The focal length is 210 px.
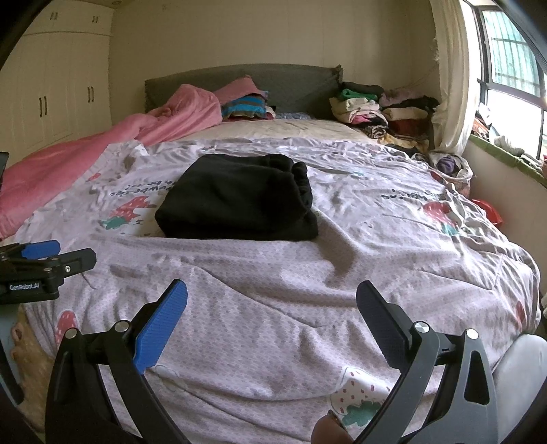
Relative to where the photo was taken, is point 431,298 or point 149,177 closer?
point 431,298

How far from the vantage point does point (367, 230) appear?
25.9 cm

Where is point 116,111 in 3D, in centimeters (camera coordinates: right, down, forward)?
(-207.5, -150.2, 192.2)

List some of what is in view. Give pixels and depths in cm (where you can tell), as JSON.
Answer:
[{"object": "pink blanket", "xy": [102, 135], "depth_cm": 62.8}, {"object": "quilt", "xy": [341, 273], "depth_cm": 19.8}, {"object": "black garment", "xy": [239, 198], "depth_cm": 25.0}, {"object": "window", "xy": [509, 68]}]

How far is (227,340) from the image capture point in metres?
0.15

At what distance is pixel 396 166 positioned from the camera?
0.55 metres

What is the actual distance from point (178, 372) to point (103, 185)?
0.50 m

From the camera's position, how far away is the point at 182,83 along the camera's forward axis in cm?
172.2

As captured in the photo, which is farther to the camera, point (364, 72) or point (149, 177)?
point (364, 72)

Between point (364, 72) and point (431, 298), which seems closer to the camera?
point (431, 298)

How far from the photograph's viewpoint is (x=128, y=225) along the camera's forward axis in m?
0.28

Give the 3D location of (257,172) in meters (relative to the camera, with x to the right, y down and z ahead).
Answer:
(-0.019, -0.070, 0.279)

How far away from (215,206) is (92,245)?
20.3 centimetres

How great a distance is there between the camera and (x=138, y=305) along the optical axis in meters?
0.17

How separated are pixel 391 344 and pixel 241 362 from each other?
12.0 centimetres

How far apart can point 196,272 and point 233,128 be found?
1.23 m

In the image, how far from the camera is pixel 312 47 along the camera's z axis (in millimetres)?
1673

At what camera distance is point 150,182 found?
42.3 centimetres
